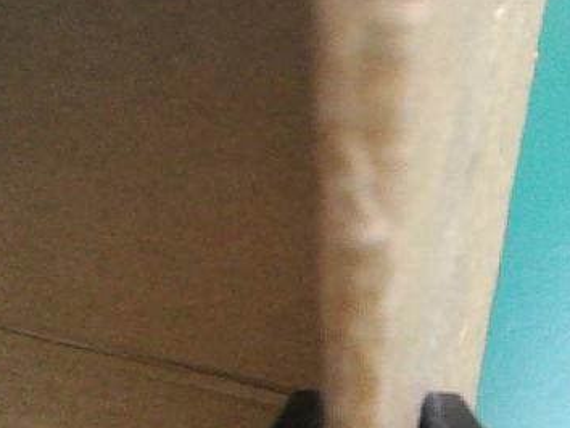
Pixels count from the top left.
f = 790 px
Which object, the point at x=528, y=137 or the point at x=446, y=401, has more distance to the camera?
the point at x=528, y=137
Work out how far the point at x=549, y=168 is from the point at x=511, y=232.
1.2 inches
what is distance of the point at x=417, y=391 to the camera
4.1 inches
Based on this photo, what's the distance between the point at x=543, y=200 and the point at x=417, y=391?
6.7 inches
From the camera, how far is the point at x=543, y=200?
10.1 inches
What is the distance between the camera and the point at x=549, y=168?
10.4 inches
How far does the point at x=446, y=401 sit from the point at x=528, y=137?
7.1 inches
